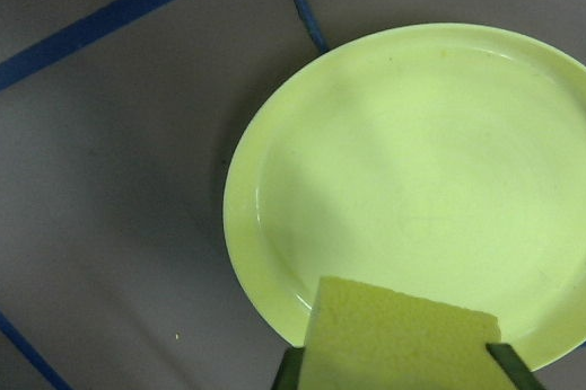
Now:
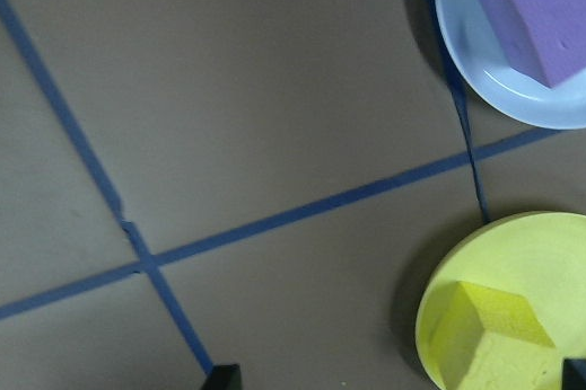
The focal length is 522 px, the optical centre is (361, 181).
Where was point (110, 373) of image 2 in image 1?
out of view
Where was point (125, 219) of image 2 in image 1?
out of view
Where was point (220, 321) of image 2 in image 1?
out of view
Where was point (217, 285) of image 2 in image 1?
out of view
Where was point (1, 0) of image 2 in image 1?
out of view
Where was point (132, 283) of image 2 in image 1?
out of view
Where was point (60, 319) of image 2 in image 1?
out of view
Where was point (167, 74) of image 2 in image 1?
out of view
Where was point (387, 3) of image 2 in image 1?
out of view
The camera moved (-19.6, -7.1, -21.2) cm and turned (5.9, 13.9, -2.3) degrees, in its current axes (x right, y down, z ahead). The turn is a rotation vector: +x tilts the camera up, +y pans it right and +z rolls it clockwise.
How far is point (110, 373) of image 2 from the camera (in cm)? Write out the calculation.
Match in image 1: out of view, so can't triangulate
Depth ≈ 43.2 cm
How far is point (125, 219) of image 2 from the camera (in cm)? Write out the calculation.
Match in image 1: out of view, so can't triangulate
Depth ≈ 38.5 cm
